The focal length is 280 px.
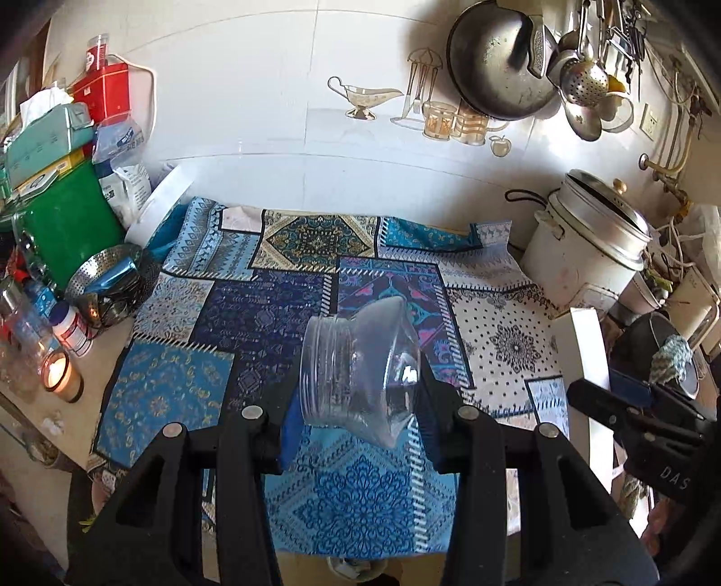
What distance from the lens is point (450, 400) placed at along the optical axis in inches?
3.17

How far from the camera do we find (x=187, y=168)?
0.46m

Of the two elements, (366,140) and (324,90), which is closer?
(324,90)

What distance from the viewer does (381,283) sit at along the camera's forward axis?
486 mm

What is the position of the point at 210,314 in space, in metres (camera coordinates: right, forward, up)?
(-0.234, 0.386, -0.037)

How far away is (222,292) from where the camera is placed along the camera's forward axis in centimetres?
42.2

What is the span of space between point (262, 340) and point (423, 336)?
0.24 metres

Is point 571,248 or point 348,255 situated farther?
point 348,255

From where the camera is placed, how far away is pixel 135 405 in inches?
10.03

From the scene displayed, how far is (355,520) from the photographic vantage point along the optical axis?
217 millimetres

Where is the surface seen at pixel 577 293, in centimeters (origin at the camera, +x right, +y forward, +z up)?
(39.4, 39.1, -0.4)

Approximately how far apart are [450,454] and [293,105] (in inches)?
20.56

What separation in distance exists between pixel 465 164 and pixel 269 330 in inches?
18.31

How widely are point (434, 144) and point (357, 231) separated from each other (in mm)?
235

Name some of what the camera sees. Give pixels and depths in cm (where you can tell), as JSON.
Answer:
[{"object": "box", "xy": [586, 347], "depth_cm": 12.5}, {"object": "patterned cloth", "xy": [253, 316], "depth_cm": 39.8}, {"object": "clear jar", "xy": [361, 370]}]

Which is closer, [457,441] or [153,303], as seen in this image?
[457,441]

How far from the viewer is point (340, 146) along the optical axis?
1.507ft

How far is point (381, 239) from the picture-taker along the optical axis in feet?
1.88
